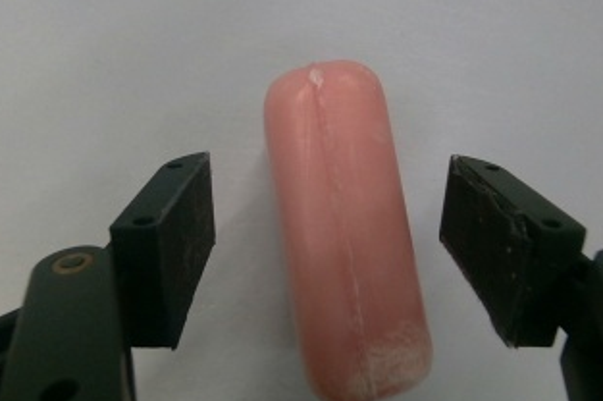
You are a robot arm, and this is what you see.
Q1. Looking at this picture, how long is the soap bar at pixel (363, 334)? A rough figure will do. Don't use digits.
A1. seventy-six millimetres

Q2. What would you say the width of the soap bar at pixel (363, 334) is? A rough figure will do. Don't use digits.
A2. twenty-eight millimetres

